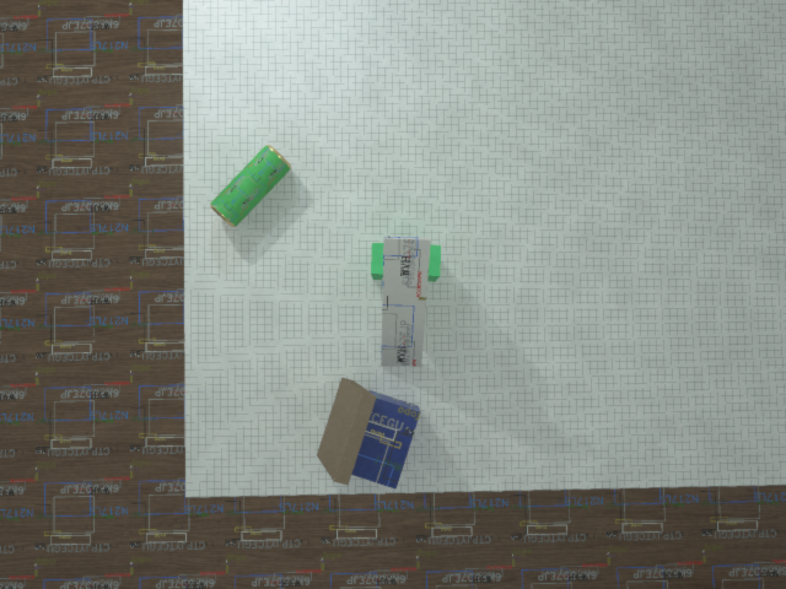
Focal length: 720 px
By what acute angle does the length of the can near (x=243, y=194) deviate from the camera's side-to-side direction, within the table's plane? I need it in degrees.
47°
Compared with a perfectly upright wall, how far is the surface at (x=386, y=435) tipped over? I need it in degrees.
90°
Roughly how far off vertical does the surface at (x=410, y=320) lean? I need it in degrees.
47°
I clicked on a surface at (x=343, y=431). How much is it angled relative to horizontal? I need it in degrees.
73°
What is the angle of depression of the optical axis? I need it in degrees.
87°
